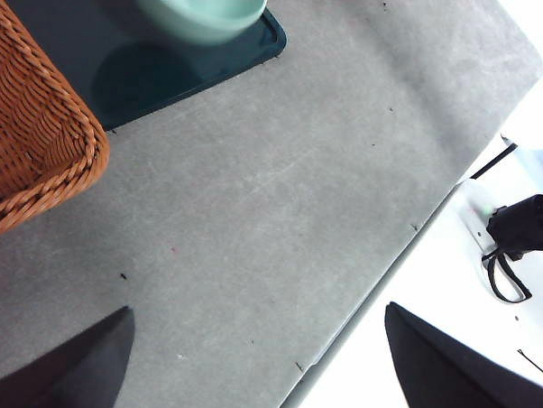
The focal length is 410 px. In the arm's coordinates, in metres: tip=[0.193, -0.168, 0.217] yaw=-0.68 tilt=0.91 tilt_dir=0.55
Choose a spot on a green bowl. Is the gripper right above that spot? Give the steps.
Green bowl: pixel (198, 22)
Going straight down, the gripper lands at: (152, 384)
Error right in the picture ≈ -0.010 m (measured parallel to the ground, though from here the point appears right of the landing spot)
Error up in the picture ≈ 0.249 m
Picture right, in the arm's axes = (cos(yaw), sin(yaw)) = (cos(-0.68), sin(-0.68)) = (0.778, -0.629)
Picture up, in the arm's axes = (-sin(yaw), cos(yaw)) = (0.629, 0.778)
Move = error right × picture right + error up × picture up = -0.010 × (0.778, -0.629) + 0.249 × (0.629, 0.778) = (0.149, 0.200) m
New position = tip + move = (0.193, -0.168) + (0.149, 0.200) = (0.342, 0.032) m
Distance to move = √(0.149² + 0.200²) = 0.249 m
Lined up (within 0.02 m)? 0.249 ≥ 0.02, so no
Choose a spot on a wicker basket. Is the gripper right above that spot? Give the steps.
Wicker basket: pixel (36, 144)
Going straight down, the gripper lands at: (152, 384)
Error right in the picture ≈ -0.104 m
Error up in the picture ≈ 0.150 m
Picture right, in the arm's axes = (cos(yaw), sin(yaw)) = (cos(-0.68), sin(-0.68)) = (0.778, -0.629)
Picture up, in the arm's axes = (-sin(yaw), cos(yaw)) = (0.629, 0.778)
Move = error right × picture right + error up × picture up = -0.104 × (0.778, -0.629) + 0.150 × (0.629, 0.778) = (0.013, 0.182) m
New position = tip + move = (0.193, -0.168) + (0.013, 0.182) = (0.206, 0.014) m
Distance to move = √(0.013² + 0.182²) = 0.182 m
Lined up (within 0.02 m)? 0.182 ≥ 0.02, so no
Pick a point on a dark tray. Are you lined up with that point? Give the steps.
Dark tray: pixel (126, 68)
Going straight down, the gripper lands at: (152, 384)
Error right in the picture ≈ -0.055 m
Error up in the picture ≈ 0.256 m
Picture right, in the arm's axes = (cos(yaw), sin(yaw)) = (cos(-0.68), sin(-0.68)) = (0.778, -0.629)
Picture up, in the arm's axes = (-sin(yaw), cos(yaw)) = (0.629, 0.778)
Move = error right × picture right + error up × picture up = -0.055 × (0.778, -0.629) + 0.256 × (0.629, 0.778) = (0.118, 0.234) m
New position = tip + move = (0.193, -0.168) + (0.118, 0.234) = (0.311, 0.066) m
Distance to move = √(0.118² + 0.234²) = 0.262 m
Lined up (within 0.02 m)? 0.262 ≥ 0.02, so no
